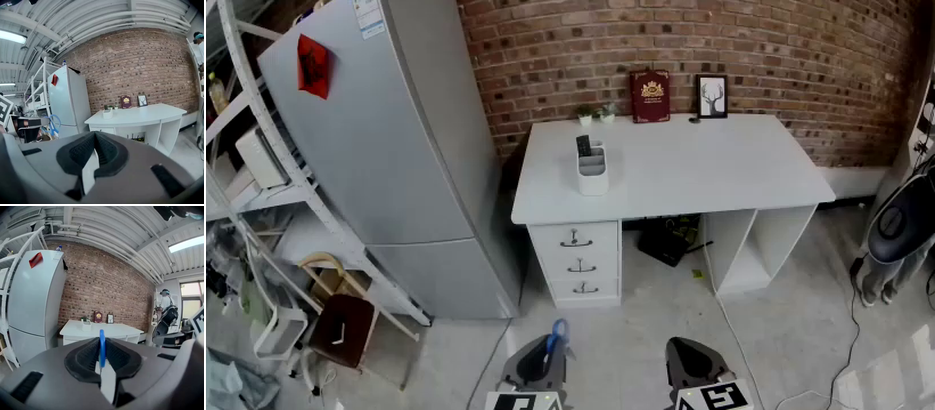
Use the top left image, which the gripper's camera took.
the point at <122, 68> distance to camera (cm): 106.8
the point at <105, 107> distance to camera (cm): 80.7
the point at <71, 62> distance to camera (cm): 136.5
